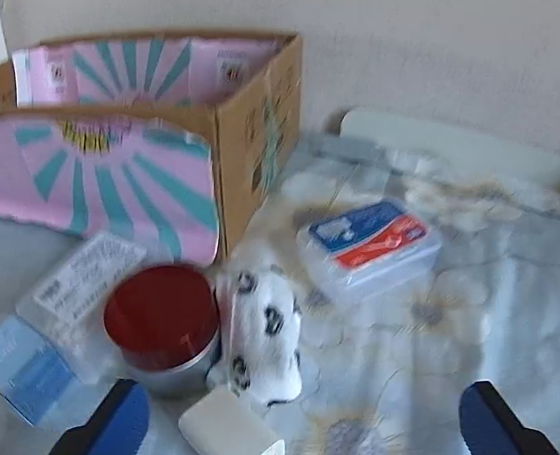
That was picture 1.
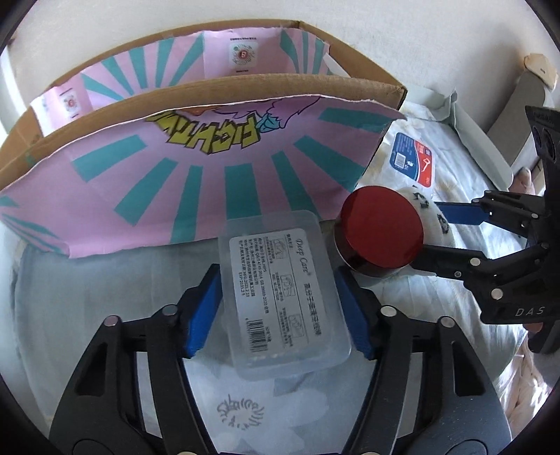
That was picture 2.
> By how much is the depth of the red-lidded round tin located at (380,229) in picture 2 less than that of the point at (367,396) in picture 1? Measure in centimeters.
10.1
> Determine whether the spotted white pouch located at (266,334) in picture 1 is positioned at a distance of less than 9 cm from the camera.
no
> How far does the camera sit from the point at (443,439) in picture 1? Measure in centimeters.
16.7
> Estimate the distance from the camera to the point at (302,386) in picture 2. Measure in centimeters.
8.8
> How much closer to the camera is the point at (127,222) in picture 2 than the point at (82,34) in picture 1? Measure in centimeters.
28.1
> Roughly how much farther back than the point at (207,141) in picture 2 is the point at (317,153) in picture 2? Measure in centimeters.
2.1
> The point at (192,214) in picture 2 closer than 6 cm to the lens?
no
